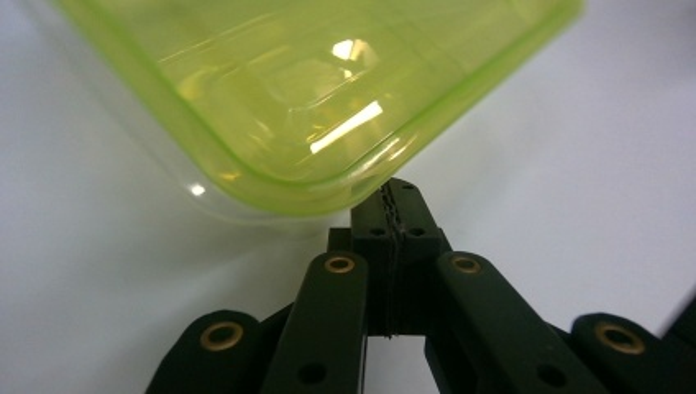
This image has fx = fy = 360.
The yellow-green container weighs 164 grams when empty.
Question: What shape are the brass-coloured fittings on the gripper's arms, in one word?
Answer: Round

Question: Tell me the distance from the viewpoint to point (230, 273). (Unit: millimetres) Format: JSON
Answer: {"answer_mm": 98}

Question: Distance of the green box at (329, 99) from the lens? (Unit: millimetres) Format: JSON
Answer: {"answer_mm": 155}

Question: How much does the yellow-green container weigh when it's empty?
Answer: It weighs 164 grams when empty.

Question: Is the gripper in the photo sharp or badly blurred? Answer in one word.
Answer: Sharp

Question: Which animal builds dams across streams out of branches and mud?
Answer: Beavers build dams across streams out of branches and mud.

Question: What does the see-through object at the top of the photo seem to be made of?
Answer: Translucent plastic

